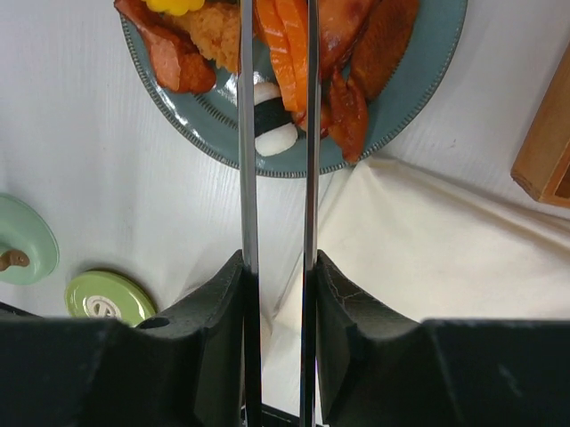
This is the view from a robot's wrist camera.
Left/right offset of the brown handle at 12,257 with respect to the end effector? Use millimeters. left 286 millimeters
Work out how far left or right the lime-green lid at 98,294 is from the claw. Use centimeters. left 20.7 centimeters
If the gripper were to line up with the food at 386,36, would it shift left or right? right
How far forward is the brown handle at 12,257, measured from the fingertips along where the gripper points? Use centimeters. 11.4 centimeters
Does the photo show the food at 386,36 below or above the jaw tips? above
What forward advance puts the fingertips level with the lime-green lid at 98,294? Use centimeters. 9.4 centimeters
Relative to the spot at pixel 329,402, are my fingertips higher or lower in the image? higher
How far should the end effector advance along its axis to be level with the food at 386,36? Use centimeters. 12.5 centimeters
